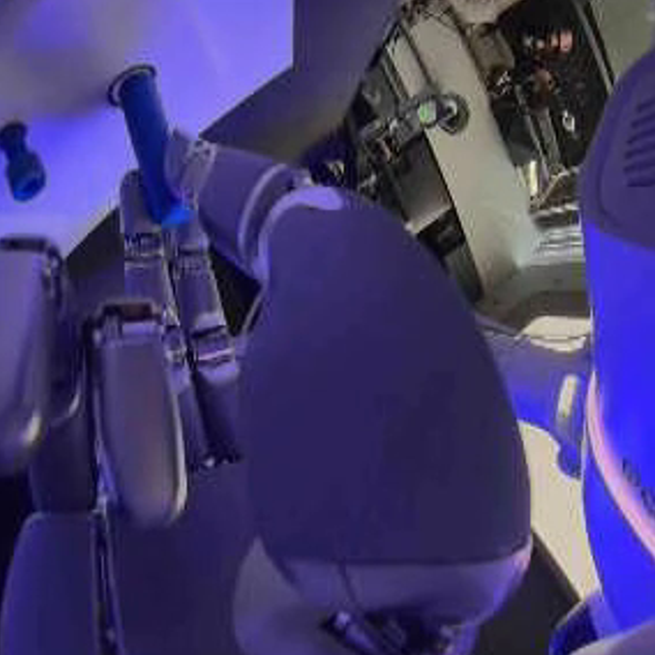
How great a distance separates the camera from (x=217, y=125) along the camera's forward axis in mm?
196

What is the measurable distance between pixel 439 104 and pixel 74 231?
1.60 metres

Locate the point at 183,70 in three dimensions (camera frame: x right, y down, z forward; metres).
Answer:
(-0.062, -0.093, 0.109)

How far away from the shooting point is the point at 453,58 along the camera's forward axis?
86.76 inches

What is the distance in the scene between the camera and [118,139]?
0.383 feet

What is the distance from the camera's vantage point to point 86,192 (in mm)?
135

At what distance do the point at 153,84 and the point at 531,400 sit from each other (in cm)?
49.0

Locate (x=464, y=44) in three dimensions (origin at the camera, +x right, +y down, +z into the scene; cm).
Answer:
(130.5, -189.0, 215.6)

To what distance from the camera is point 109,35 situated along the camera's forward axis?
62mm

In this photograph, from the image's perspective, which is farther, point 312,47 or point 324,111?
point 324,111

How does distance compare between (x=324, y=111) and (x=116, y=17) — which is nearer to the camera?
(x=116, y=17)

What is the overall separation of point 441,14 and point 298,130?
9.073 ft

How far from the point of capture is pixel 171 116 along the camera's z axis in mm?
136

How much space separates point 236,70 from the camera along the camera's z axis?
144 millimetres

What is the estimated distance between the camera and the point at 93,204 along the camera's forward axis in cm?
15.4

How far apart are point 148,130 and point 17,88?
1.98 inches

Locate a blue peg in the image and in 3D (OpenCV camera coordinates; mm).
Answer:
[144, 134], at (-67, -57, 92)
